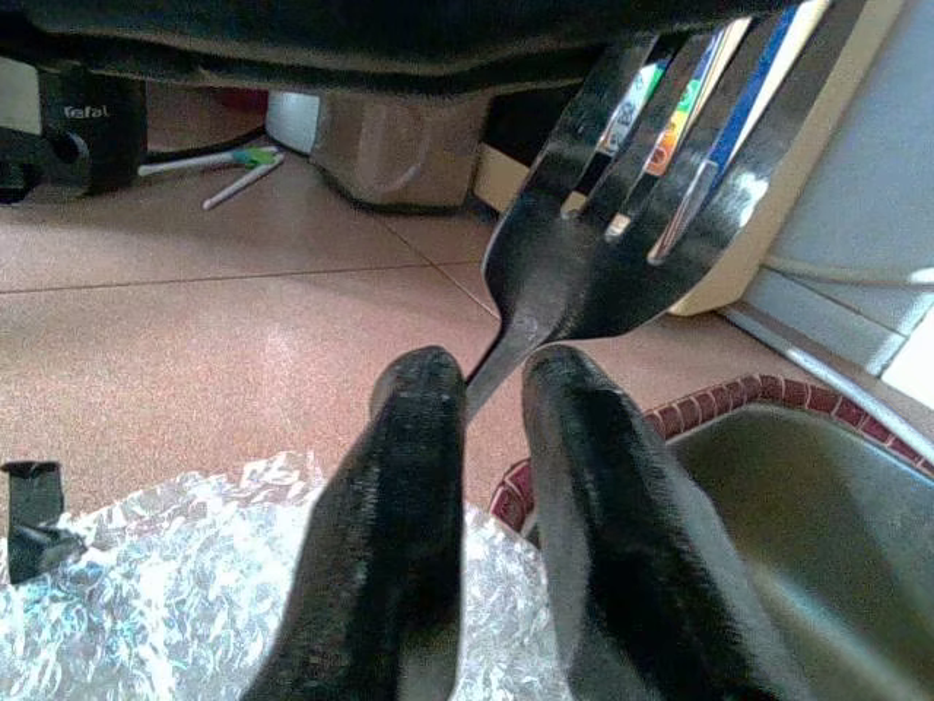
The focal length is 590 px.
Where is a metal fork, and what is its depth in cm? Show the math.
Position in the image: (569, 278)
Endpoints: (549, 140), (728, 244)
Apparent size = sqrt((728 - 549)^2 + (244 - 140)^2) = 207 px
Actual size ≈ 3.4 cm
Depth = focal length * actual size / apparent size = 590 * 3.4 / 207 = 9.7 cm
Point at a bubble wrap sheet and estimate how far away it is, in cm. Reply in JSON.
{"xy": [167, 612], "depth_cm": 14.0}
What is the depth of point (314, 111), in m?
0.512
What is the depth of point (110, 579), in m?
0.147
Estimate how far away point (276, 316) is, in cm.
30.8
